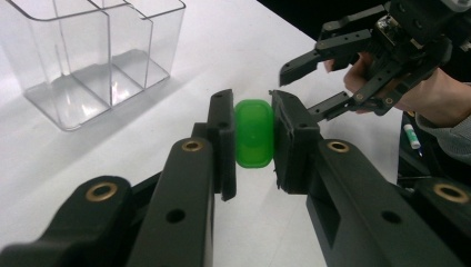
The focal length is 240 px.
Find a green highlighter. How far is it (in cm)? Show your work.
Location: (253, 111)
Edges: (253, 99), (253, 167)
Apparent size = 167 - 99 = 68 px
Real size ~ 2.9 cm
Depth = focal length * real size / apparent size = 240 * 2.9 / 68 = 10.2 cm
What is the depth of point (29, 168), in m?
0.17
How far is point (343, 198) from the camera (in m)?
0.06
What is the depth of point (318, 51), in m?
0.22
